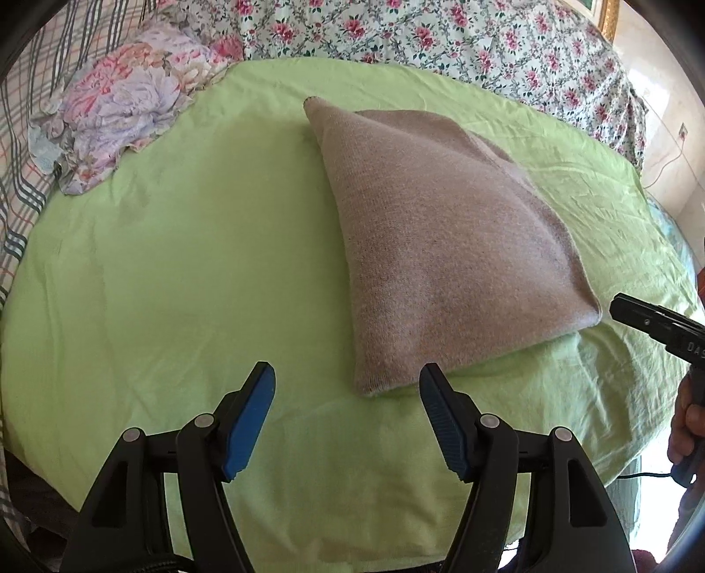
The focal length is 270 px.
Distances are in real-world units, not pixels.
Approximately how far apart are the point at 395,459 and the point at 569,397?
15.6 centimetres

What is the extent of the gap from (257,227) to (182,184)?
124 mm

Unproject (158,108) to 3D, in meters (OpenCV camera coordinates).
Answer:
(-0.324, -0.323, 0.297)

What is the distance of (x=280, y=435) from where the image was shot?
0.422 feet

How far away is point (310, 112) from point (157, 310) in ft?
0.81

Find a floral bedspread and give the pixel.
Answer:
[441, 35]

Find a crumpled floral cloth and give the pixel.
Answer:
[123, 110]

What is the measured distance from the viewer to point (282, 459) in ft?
0.40

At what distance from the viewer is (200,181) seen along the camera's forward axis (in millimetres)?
236

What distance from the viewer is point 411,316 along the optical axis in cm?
13.5

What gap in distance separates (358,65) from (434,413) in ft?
1.91

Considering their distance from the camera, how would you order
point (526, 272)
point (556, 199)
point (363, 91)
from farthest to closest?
point (363, 91) > point (556, 199) > point (526, 272)

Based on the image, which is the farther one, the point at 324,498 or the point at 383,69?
the point at 383,69

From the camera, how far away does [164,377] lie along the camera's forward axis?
0.14m

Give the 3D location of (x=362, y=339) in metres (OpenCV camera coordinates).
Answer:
(0.008, 0.022, 0.134)

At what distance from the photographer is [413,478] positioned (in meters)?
0.12

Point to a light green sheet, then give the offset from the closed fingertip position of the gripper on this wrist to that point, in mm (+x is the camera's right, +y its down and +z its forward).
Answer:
[176, 264], offset (-132, -59, 50)

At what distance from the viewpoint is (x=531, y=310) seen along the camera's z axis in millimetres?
148

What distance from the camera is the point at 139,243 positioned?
0.19m

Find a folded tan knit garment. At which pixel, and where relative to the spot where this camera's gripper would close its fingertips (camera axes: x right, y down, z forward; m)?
(441, 247), offset (0.054, -0.062, 0.016)

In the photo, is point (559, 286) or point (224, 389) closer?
point (224, 389)
